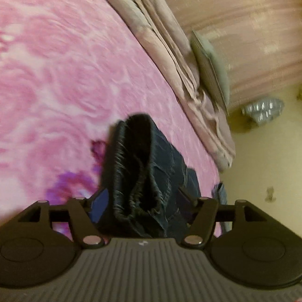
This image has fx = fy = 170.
(1) camera to the beige folded sheet at <169, 58> distance pls
(Unit: cm) Leave out the unit.
Solution: 65.9
(2) Tell me: pixel <112, 17> or pixel <153, 251>, which is nearer the camera?
Solution: pixel <153, 251>
(3) Pixel <95, 106> nearer to the lens than pixel <214, 139>? (Y/N)
Solution: Y
(4) Give the depth of pixel <246, 165> relative to the camera. (Unit: cm) Leave out the unit.
Solution: 195.1
(5) Please compute the straight-line distance between the beige folded sheet at <169, 58> and pixel <14, 138>. (Unit: cm) Leave out the unit.
Solution: 69.0
(6) Which one is farther, camera-wise: pixel <14, 138> or pixel <241, 136>?
Solution: pixel <241, 136>
